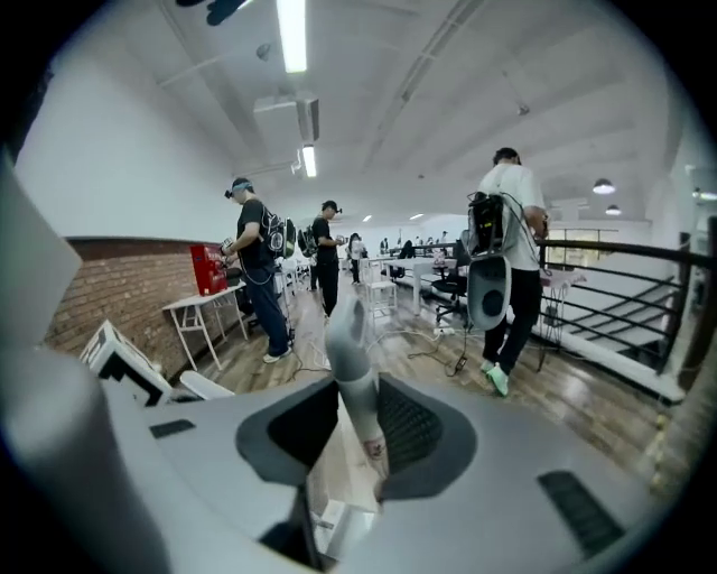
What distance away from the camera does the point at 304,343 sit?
1.88 metres

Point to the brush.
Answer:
(350, 369)

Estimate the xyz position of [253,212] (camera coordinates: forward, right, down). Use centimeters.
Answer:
(115.9, -86.5, -61.6)

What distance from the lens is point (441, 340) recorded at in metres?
1.65

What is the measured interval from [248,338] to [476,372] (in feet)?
8.73

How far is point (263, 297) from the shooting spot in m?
1.38

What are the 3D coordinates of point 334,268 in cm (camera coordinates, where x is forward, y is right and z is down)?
(220.5, -35.9, -27.3)

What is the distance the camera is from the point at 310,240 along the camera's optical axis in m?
2.10

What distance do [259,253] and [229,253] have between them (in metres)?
0.25

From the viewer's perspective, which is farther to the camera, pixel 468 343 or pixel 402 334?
pixel 402 334

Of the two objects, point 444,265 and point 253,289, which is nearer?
point 253,289

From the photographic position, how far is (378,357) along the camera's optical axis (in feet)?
5.03

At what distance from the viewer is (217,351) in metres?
1.70

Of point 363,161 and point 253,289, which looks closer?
point 253,289

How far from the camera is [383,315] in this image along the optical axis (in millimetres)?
2481

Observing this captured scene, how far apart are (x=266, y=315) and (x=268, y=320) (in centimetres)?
5.1

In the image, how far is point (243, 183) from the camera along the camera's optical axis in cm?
120.6

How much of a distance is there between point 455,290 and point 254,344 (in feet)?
8.32
